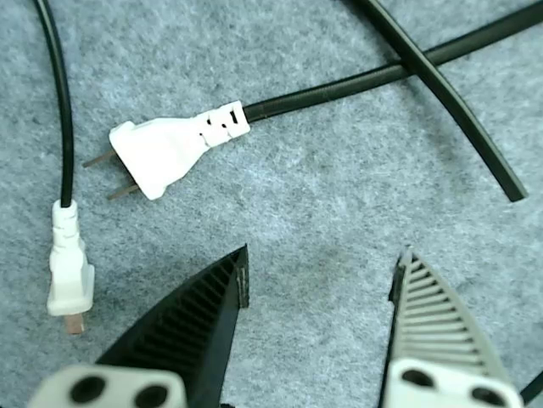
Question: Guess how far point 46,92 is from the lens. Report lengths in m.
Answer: 0.115 metres or so.

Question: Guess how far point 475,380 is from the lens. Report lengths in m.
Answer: 0.073 metres or so.

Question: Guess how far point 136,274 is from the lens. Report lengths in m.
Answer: 0.152 metres or so.

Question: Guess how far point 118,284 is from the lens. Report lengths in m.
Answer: 0.155 metres or so.

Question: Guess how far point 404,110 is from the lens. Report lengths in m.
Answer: 0.115 metres or so.

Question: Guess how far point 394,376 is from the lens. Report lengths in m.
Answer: 0.073 metres or so.

